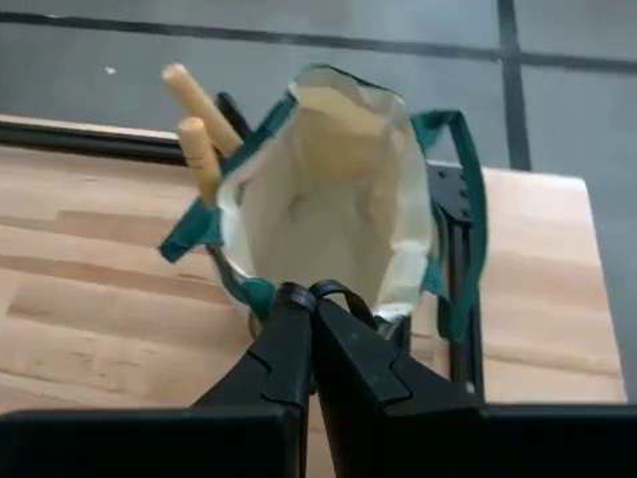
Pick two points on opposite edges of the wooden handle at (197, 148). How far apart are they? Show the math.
Actual span ≈ 5.0 cm
Endpoints: (187, 118), (216, 202)
Span in pixels = √((216 - 187)² + (202 - 118)²) = 89 px
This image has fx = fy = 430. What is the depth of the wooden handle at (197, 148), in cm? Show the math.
Depth = focal length × actual span / span in pixels = 430 × 5.0 / 89 = 24.2 cm
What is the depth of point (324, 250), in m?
0.40
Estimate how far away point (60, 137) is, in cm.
46.7
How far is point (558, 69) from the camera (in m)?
1.71
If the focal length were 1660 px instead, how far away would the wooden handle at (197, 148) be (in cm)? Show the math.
Depth = focal length × actual span / span in pixels = 1660 × 5.0 / 89 = 93.3 cm
